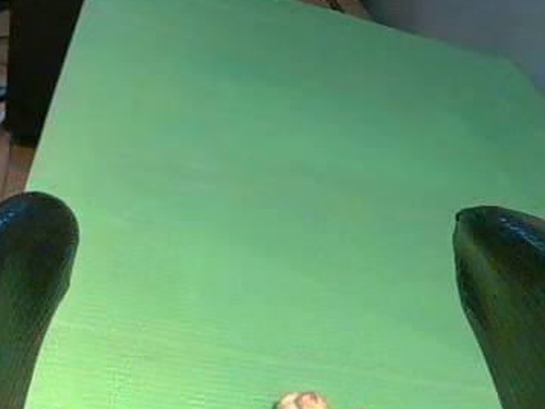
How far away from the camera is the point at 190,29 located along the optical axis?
0.488m

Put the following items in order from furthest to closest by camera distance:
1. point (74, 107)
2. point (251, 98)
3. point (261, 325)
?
point (251, 98) → point (74, 107) → point (261, 325)

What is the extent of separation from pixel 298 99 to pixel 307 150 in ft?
0.209

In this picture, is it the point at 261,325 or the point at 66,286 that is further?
the point at 261,325

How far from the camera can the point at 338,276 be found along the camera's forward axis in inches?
13.08

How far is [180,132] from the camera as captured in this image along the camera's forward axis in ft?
1.239

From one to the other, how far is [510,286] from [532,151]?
1.563 ft

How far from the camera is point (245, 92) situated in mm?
442

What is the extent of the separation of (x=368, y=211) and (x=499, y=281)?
0.972ft

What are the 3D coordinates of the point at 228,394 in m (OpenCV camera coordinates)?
(-0.019, 0.078, 0.255)

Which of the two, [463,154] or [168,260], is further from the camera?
[463,154]

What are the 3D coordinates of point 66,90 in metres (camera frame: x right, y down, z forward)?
(-0.126, -0.069, 0.365)

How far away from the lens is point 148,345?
0.844 ft

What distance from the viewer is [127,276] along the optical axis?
0.279 m

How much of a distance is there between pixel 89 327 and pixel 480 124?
0.396 m

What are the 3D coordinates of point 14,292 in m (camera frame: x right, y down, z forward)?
(-0.033, 0.011, 0.077)

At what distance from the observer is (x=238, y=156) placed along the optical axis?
38.2cm

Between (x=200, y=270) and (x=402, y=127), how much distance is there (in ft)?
0.808

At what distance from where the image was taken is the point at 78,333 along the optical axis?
0.248 m

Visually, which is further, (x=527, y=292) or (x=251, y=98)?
(x=251, y=98)

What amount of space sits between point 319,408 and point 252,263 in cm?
9.0

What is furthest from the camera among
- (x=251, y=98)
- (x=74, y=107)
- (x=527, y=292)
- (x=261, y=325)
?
(x=251, y=98)

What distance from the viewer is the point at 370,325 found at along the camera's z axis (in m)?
0.314
